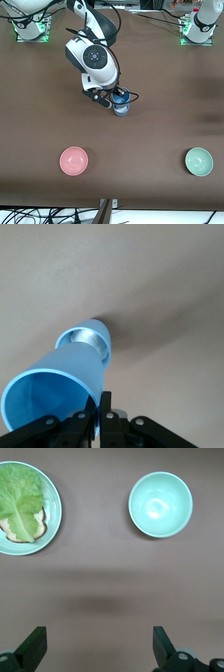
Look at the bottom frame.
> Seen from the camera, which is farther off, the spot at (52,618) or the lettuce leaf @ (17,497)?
The spot at (52,618)
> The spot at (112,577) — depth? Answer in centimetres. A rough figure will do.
~44 cm
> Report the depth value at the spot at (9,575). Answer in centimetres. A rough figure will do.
~43 cm
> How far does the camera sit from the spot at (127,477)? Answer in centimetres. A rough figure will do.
~42 cm
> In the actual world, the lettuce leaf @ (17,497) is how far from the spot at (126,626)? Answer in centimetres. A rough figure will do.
~39 cm
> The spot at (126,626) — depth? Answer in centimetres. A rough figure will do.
~46 cm
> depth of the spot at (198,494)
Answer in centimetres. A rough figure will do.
~43 cm
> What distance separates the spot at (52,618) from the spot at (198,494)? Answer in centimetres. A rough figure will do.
~47 cm
